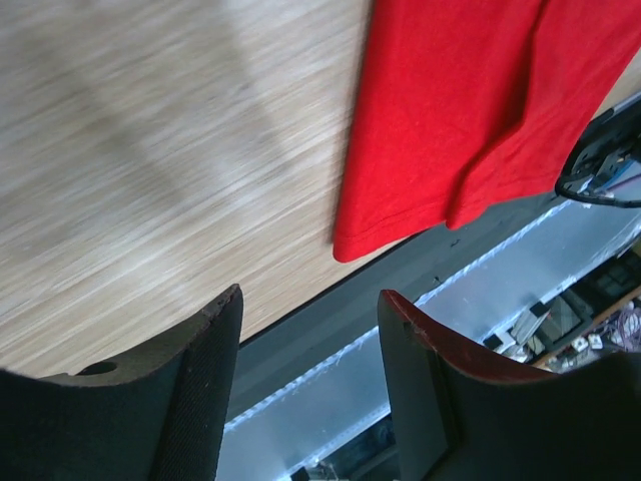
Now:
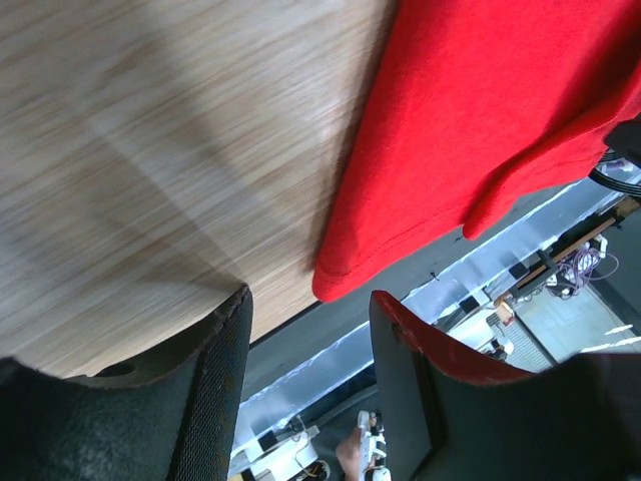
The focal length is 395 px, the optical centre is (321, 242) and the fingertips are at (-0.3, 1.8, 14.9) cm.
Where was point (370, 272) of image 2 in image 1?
[374, 243]
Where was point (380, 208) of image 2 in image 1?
[371, 184]
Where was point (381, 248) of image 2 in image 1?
[380, 222]
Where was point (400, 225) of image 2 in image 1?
[392, 206]
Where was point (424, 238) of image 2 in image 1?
[415, 226]
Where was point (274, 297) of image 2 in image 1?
[306, 262]
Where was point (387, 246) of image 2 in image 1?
[384, 222]
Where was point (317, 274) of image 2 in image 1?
[336, 239]
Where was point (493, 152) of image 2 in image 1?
[451, 155]
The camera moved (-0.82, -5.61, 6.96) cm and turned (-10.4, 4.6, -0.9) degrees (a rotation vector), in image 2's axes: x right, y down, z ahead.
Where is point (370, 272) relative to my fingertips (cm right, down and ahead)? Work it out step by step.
Same point in image 1: (374, 243)
Lens distortion: small
Without the rotation = (374, 243) rotated by (10.4, -4.6, 0.9) degrees = (343, 171)
Parallax in y = 171 − 272 = -101 px
Pixels from centre = 171 − 242 = -71 px
Depth = (focal length × move down − pixels from centre × move ahead) / parallax = (395 × (-5.61) − (-71) × 6.96) / (-101) = (-2215.95 − (-494.16)) / (-101) = -1721.79 / (-101) = 17.0 cm
Right of the camera = (x − centre x) × depth / focal length = (370 − 321) × 17.0 / 395 = 2.1 cm
Down from the camera = (y − centre y) × depth / focal length = (272 − 242) × 17.0 / 395 = 1.3 cm
Offset = (right, down, depth) − fingertips = (2.1, 1.3, 17.0) − (-0.3, 1.8, 14.9) = (2.4, -0.5, 2.1) cm
Would the fingertips close on that exact spot? no
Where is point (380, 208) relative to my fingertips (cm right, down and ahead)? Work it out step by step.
Same point in image 1: (371, 184)
Lens distortion: small
Without the rotation = (371, 184) rotated by (10.4, -4.6, 0.9) degrees = (342, 109)
Parallax in y = 109 − 208 = -99 px
Pixels from centre = 109 − 242 = -133 px
Depth = (focal length × move down − pixels from centre × move ahead) / parallax = (395 × (-5.61) − (-133) × 6.96) / (-99) = (-2215.95 − (-925.68)) / (-99) = -1290.27 / (-99) = 13.0 cm
Right of the camera = (x − centre x) × depth / focal length = (380 − 321) × 13.0 / 395 = 1.9 cm
Down from the camera = (y − centre y) × depth / focal length = (208 − 242) × 13.0 / 395 = -1.1 cm
Offset = (right, down, depth) − fingertips = (1.9, -1.1, 13.0) − (-0.3, 1.8, 14.9) = (2.2, -2.9, -1.9) cm
Would the fingertips close on that exact spot? no
